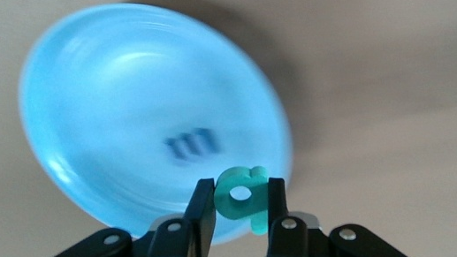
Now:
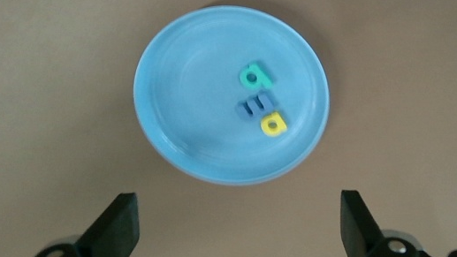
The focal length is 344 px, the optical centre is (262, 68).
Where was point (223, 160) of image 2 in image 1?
[139, 204]
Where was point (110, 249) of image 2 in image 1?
on the gripper
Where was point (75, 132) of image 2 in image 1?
out of view
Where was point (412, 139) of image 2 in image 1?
[400, 238]
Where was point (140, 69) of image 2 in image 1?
[30, 70]
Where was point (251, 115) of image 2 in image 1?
[180, 159]
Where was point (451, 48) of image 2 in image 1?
out of view
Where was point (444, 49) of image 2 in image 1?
out of view
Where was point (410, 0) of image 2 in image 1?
[439, 49]
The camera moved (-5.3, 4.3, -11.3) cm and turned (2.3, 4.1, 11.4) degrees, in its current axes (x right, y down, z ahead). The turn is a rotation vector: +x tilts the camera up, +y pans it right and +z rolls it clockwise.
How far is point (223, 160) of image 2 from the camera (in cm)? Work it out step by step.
In image 1: (139, 204)
Lens distortion: small
With the camera's turn undone = (139, 204) rotated by (-2.3, -4.1, -11.4) degrees = (140, 249)
Parallax in y = 249 - 160 = 89 px
Pixels from centre = 249 - 68 = 181 px
Depth = (focal length · move down - pixels from centre · move ahead) / parallax = (344 · 4.3 - 181 · (-11.3)) / 89 = (1479.2 - (-2045.3)) / 89 = 3524.5 / 89 = 39.6 cm
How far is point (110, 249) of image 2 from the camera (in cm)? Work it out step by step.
In image 1: it moves with the camera, so can't triangulate
Depth by eye ≈ 12.2 cm
